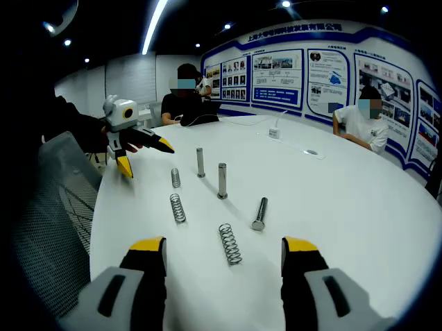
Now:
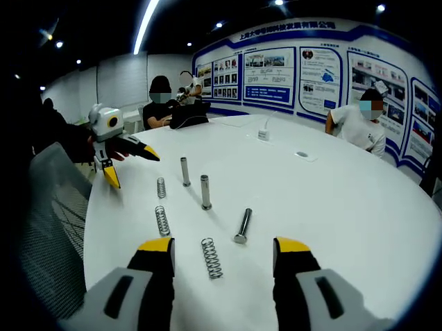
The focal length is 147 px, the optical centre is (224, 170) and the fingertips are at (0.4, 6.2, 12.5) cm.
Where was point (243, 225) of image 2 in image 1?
[260, 213]
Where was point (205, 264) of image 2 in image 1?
[223, 249]
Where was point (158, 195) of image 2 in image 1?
[173, 184]
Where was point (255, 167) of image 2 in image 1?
[267, 162]
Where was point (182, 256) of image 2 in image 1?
[197, 243]
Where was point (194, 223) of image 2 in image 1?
[210, 211]
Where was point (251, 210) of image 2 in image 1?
[267, 199]
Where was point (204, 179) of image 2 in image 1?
[222, 166]
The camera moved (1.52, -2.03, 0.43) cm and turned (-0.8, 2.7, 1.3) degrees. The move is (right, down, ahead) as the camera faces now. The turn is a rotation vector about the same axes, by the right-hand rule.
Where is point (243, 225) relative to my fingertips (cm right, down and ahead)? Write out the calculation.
Match in image 1: (260, 213)
Lens distortion: too large to triangulate
Depth by eye ≈ 18.6 cm
Right of the camera ≈ 2.5 cm
Down from the camera ≈ 7.4 cm
Offset = (right, down, depth) − fingertips = (2.5, 7.4, 18.6) − (0.4, 6.2, 12.5) = (2.1, 1.2, 6.1) cm
Would closing now pinch that exact spot? no
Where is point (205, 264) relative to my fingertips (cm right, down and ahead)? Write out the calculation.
Match in image 1: (223, 249)
Lens distortion: too large to triangulate
Depth by eye ≈ 14.6 cm
Right of the camera ≈ -2.2 cm
Down from the camera ≈ 10.9 cm
Offset = (right, down, depth) − fingertips = (-2.2, 10.9, 14.6) − (0.4, 6.2, 12.5) = (-2.6, 4.7, 2.1) cm
Would closing now pinch that exact spot? no
